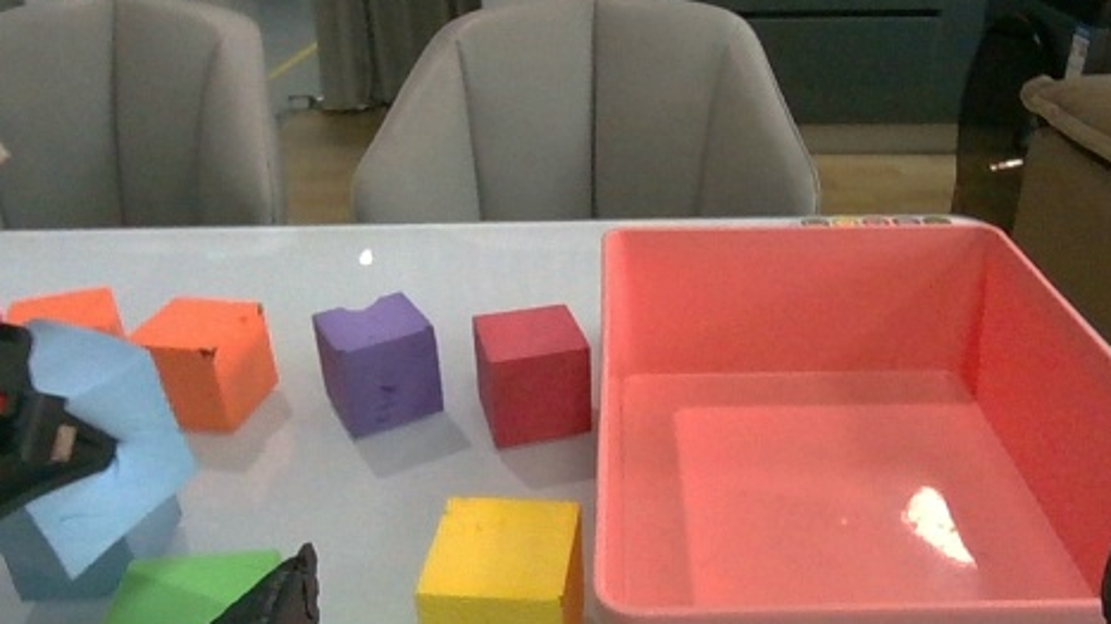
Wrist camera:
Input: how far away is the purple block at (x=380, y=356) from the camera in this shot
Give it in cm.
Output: The purple block at (x=380, y=356) sits about 56.2 centimeters away.
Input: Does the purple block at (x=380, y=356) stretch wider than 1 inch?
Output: yep
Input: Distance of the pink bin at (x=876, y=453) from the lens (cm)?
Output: I'd estimate 55.6 centimeters.
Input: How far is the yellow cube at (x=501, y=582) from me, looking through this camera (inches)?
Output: That's 15.0 inches.
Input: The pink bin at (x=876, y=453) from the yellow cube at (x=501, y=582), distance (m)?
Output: I'd say 0.270 meters.
